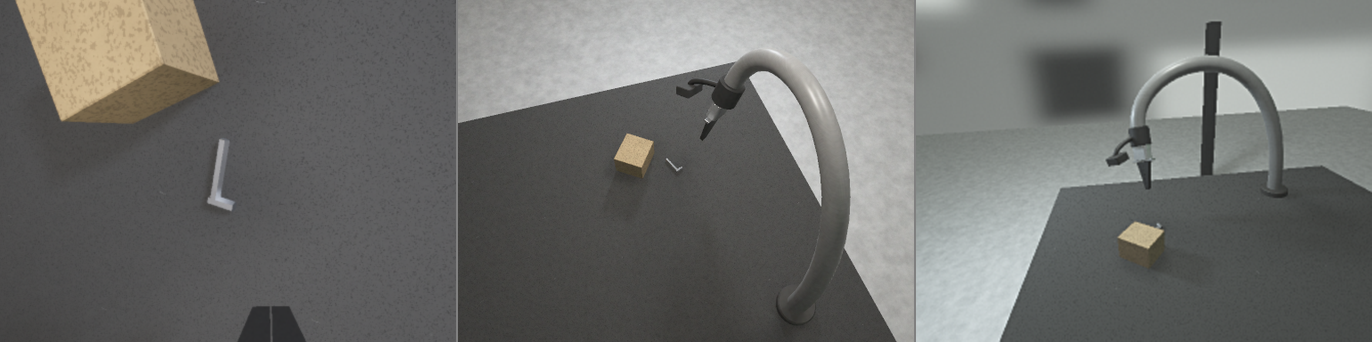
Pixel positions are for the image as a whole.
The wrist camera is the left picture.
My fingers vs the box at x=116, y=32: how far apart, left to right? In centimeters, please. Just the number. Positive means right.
-8.5

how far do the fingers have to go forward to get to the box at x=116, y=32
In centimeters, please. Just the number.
8.0

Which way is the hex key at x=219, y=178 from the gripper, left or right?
left

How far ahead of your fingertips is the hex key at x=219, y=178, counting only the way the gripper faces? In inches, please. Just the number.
4.3

